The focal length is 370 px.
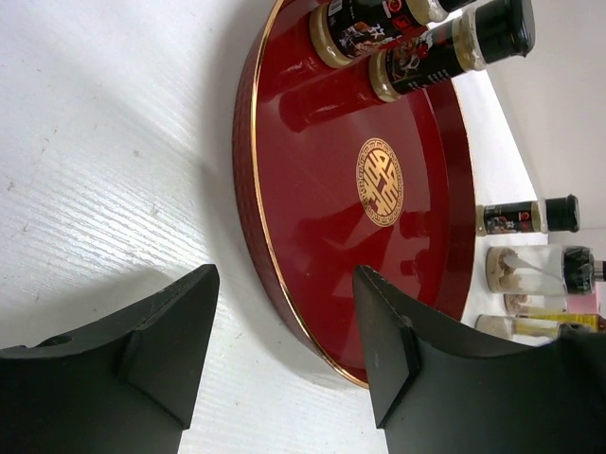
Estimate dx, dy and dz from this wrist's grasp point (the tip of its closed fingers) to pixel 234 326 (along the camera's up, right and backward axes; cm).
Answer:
(-3.1, -2.6, -3.5)

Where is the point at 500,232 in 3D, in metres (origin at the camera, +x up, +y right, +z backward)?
(0.000, 0.242, -0.434)

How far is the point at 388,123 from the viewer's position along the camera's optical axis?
0.308 metres

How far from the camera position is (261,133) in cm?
20.3

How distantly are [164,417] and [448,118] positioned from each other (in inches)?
14.72

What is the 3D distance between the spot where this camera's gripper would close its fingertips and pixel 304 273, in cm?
7.3

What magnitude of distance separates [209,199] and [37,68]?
0.268 feet

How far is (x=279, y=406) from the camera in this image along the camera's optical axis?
0.204 meters

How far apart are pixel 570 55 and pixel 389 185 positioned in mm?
424

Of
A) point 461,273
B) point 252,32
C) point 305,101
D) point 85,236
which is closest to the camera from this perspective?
point 85,236

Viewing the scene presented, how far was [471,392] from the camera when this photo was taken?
51mm

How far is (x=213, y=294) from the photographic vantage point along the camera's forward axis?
14.6cm

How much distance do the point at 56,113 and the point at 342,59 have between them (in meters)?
0.173

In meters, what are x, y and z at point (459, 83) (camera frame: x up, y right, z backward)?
(0.183, 0.202, -0.451)

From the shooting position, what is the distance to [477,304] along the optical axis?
0.451 meters

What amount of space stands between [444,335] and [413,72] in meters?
0.239

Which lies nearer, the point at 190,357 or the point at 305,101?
the point at 190,357

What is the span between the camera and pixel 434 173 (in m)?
0.371

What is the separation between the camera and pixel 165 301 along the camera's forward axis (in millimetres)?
103

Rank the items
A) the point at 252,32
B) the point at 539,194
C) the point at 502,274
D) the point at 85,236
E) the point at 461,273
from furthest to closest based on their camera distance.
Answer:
the point at 539,194 > the point at 502,274 > the point at 461,273 > the point at 252,32 > the point at 85,236

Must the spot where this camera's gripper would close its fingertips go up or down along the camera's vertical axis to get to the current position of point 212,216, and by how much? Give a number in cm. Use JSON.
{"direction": "up", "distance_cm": 2.5}

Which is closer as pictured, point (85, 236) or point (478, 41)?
point (85, 236)

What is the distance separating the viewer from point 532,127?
2.087ft

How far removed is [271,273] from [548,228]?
1.191ft

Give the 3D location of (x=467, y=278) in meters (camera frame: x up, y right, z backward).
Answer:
(-0.045, 0.167, -0.358)

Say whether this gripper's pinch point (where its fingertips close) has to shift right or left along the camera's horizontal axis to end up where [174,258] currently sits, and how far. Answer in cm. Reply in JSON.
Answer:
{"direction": "left", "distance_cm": 4.9}

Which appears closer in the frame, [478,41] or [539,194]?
[478,41]
